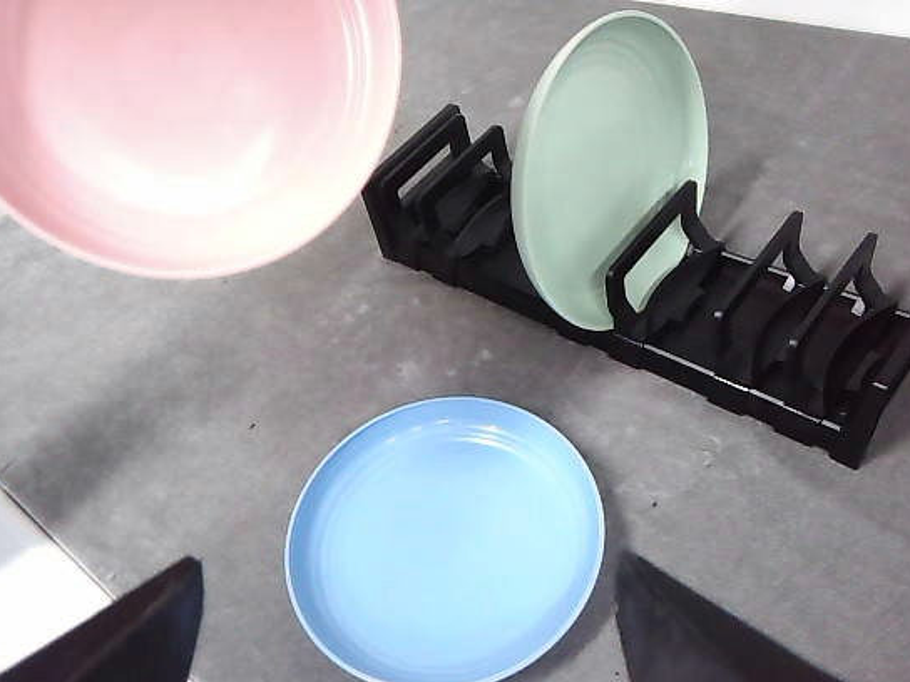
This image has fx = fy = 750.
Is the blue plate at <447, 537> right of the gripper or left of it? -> right
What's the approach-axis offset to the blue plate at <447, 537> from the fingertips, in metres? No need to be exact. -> 0.31
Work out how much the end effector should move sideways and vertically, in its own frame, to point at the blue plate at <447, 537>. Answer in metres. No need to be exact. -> 0.02 right, 0.18 down
